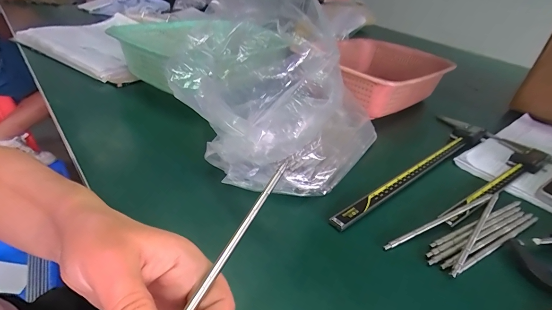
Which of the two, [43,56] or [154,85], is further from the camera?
[43,56]

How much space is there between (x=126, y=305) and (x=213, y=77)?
0.264 meters

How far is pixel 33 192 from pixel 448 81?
102.3cm

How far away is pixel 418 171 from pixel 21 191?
15.55 inches

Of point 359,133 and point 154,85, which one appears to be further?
point 154,85

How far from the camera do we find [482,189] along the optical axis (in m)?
0.353

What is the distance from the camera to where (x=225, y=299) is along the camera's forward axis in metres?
0.163

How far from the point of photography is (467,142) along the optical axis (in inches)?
17.86

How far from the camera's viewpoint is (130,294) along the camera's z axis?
143 millimetres

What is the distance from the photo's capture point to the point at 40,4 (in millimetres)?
859

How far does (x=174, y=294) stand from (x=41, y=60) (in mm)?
594

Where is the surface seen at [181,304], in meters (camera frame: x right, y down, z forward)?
(-0.052, 0.083, 0.167)

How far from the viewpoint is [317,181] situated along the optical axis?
0.308 meters

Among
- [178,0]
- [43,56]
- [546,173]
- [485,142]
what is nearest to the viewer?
[546,173]

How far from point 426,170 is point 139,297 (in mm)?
354

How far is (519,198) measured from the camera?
354 mm

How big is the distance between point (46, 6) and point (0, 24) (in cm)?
18.8

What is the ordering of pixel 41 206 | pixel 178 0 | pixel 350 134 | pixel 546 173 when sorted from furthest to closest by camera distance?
pixel 178 0 → pixel 546 173 → pixel 350 134 → pixel 41 206

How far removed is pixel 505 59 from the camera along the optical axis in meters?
0.843

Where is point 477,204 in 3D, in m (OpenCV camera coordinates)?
(0.218, 0.054, 0.324)

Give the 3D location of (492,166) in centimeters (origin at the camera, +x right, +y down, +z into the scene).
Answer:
(29.2, 1.6, 40.6)

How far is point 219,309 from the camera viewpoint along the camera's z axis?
15.8 cm

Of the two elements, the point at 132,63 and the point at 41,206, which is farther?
the point at 132,63
